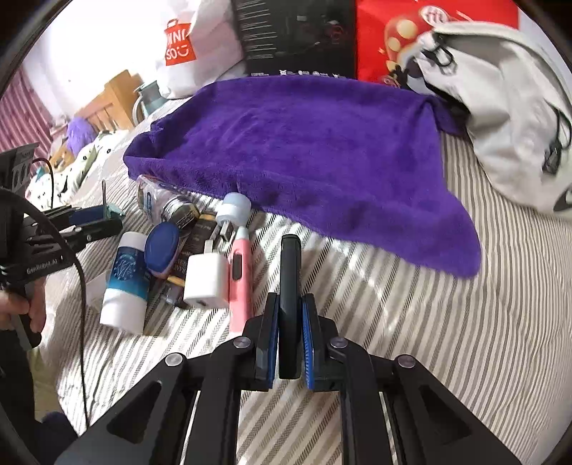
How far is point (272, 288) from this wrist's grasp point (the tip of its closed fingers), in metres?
0.02

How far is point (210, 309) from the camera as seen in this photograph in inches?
5.37

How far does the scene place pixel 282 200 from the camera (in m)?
0.15

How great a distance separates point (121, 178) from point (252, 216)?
25.6cm

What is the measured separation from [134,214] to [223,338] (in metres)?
0.18

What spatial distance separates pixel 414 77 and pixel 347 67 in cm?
10.7

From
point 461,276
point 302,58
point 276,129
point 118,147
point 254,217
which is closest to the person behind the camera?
point 461,276

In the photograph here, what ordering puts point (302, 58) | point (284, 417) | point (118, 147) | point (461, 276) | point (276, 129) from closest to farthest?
point (284, 417)
point (461, 276)
point (276, 129)
point (302, 58)
point (118, 147)

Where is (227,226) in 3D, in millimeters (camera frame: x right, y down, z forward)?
(-45, -13, 151)

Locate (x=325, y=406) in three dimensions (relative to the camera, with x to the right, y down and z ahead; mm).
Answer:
(20, 91, 98)

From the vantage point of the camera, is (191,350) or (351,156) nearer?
(191,350)

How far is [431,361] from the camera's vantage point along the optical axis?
99mm

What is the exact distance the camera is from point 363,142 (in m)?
0.19

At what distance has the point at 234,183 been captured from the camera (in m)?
0.15

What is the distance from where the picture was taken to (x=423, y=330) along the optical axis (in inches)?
4.34

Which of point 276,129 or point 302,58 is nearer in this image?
point 276,129

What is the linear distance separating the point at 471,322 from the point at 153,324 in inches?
8.95

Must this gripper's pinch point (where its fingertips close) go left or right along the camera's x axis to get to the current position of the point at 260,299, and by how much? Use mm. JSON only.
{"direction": "left", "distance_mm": 20}

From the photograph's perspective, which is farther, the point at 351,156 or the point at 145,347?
the point at 351,156

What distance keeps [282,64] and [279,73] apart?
2.2cm

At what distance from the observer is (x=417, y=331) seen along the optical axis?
0.11 meters

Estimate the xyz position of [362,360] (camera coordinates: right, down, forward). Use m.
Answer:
(0.024, 0.039, 0.064)

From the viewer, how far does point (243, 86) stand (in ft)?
0.89

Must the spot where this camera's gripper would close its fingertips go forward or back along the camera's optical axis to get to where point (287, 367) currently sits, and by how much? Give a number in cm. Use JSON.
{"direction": "back", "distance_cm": 3.3}

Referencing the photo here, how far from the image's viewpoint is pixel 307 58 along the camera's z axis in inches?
10.25

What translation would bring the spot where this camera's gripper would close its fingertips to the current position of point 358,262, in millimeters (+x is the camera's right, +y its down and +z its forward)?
(43, -25, 10)

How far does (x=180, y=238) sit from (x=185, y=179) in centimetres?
5.7
